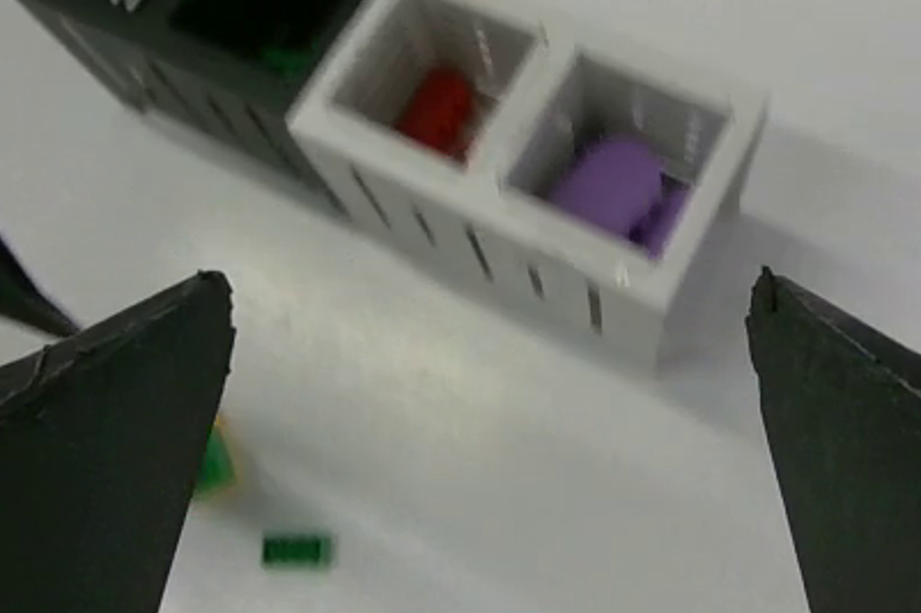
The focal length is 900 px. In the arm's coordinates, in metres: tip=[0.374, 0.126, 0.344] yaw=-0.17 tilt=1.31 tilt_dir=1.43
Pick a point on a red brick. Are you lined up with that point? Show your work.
Red brick: pixel (435, 109)
Going straight down, the gripper lands at: (584, 499)
Error right in the image ~ -0.074 m
Error up in the image ~ 0.194 m
Image right, in the arm's axes = (cos(yaw), sin(yaw)) = (cos(-0.17), sin(-0.17)) = (0.986, -0.169)
Image up, in the arm's axes = (-sin(yaw), cos(yaw)) = (0.169, 0.986)
Move = error right * image right + error up * image up = -0.074 * (0.986, -0.169) + 0.194 * (0.169, 0.986) = (-0.040, 0.204) m
New position = tip + move = (0.374, 0.126) + (-0.040, 0.204) = (0.334, 0.330) m
Distance to move = sqrt((-0.040)**2 + 0.204**2) = 0.208 m
Lined up (within 0.02 m)? 0.208 >= 0.02, so no
